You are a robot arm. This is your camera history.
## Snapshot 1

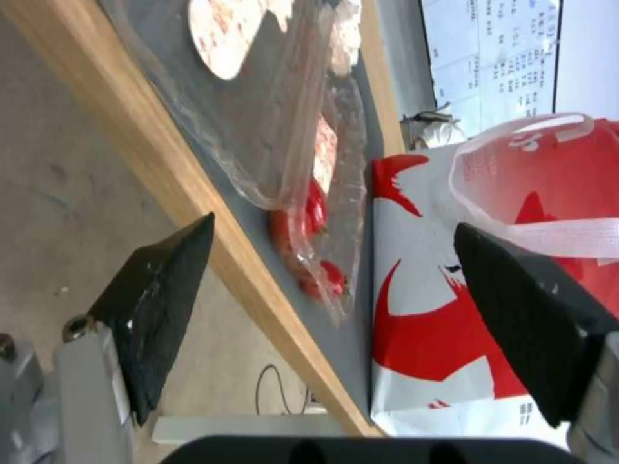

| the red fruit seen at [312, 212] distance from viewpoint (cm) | 20.3 |
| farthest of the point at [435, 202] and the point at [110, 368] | point at [435, 202] |
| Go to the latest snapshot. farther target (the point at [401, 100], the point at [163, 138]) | point at [401, 100] |
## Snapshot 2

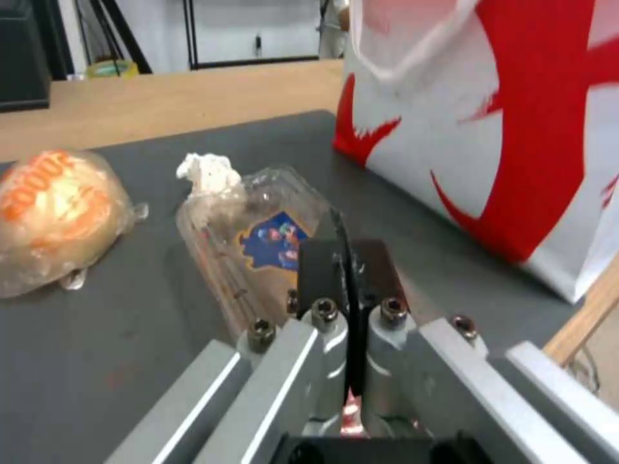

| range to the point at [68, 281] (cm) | 21.7 |
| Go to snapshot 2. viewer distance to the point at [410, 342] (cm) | 8.6 |
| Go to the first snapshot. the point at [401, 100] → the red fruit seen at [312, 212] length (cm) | 352.3 |
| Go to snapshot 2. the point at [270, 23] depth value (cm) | 304.5 |
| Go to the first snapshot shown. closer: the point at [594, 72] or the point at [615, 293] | point at [615, 293] |
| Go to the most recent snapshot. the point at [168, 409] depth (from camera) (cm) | 6.8 |
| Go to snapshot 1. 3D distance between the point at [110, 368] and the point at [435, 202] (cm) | 35.7 |
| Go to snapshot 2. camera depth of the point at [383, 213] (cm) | 31.6 |
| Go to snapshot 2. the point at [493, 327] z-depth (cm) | 22.6 |
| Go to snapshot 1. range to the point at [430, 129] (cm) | 213.4 |
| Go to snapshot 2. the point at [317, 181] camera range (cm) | 35.1 |
